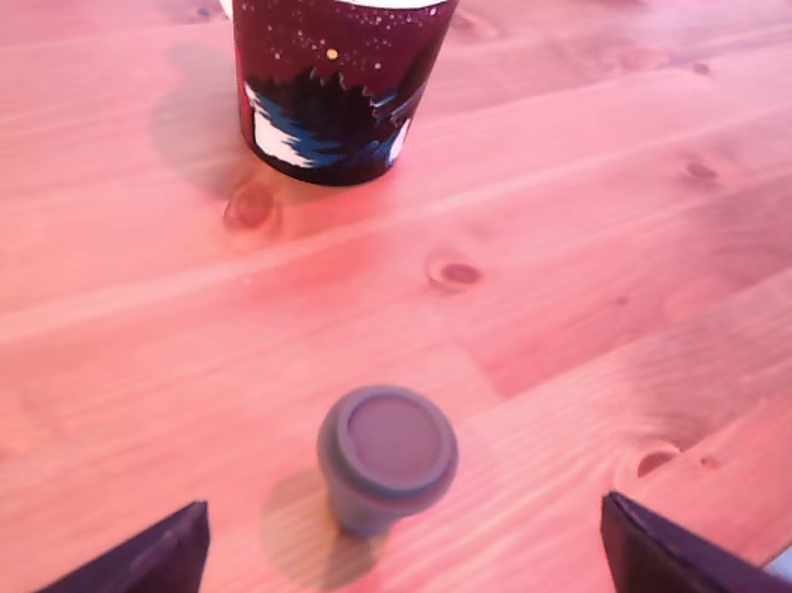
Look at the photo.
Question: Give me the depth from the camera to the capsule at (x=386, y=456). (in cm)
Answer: 16.4 cm.

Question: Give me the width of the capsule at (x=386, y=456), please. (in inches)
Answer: 1.4 in.

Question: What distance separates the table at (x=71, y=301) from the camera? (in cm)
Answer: 22.2 cm.

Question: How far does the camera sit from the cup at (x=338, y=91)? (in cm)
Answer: 23.7 cm.

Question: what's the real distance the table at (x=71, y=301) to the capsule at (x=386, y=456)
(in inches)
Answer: 4.9 in.

